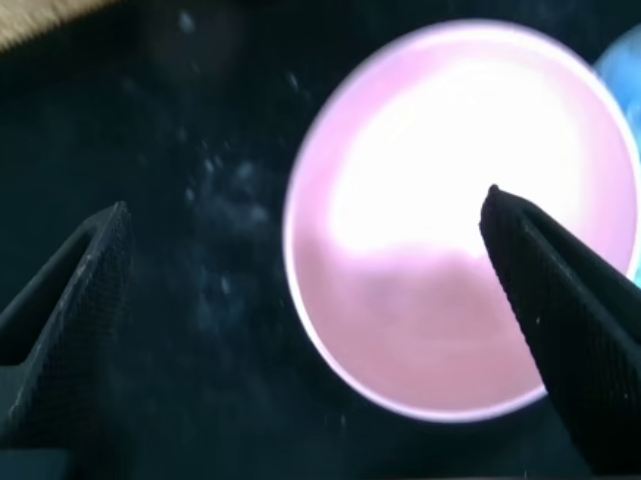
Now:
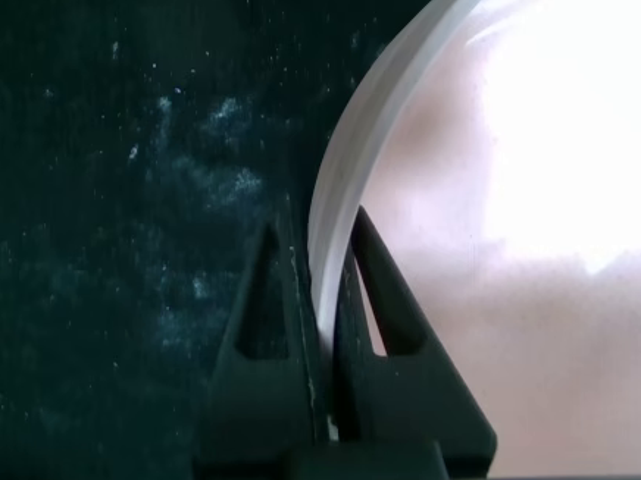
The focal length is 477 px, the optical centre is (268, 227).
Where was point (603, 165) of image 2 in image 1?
[477, 200]
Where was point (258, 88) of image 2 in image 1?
[265, 157]
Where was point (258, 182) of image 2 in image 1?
[265, 214]
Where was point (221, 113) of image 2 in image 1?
[243, 171]
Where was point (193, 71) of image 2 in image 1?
[227, 147]
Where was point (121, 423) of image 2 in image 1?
[169, 386]
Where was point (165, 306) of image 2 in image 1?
[202, 298]
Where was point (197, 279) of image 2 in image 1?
[224, 278]
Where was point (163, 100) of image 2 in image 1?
[208, 164]
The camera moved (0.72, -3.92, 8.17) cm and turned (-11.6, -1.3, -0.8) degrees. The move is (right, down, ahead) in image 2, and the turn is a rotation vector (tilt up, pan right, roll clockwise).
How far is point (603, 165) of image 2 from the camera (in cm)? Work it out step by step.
Match in image 1: (477, 200)
Lens distortion: small
With the camera's turn undone = (477, 200) rotated by (11.6, 1.3, 0.8) degrees = (498, 103)
Shift in x = 498 − 603 = -105 px
Pixels from centre = 498 − 268 = 230 px
Depth = (focal length × move right − pixels from centre × move ahead) ÷ shift = (477 × 0.72 − 230 × 8.17) ÷ (-105) = (343.44 − 1879.1) ÷ (-105) = -1535.66 ÷ (-105) = 14.6 cm
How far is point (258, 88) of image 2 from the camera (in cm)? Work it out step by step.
Match in image 1: (265, 157)
Lens distortion: small
With the camera's turn undone = (265, 157) rotated by (11.6, 1.3, 0.8) degrees = (278, 54)
Shift in y = 54 − 88 = -34 px
Pixels from centre = 54 − 227 = -173 px
Depth = (focal length × move down − pixels from centre × move ahead) ÷ shift = (477 × (-3.92) − (-173) × 8.17) ÷ (-34) = (-1869.84 − (-1413.41)) ÷ (-34) = -456.43 ÷ (-34) = 13.4 cm
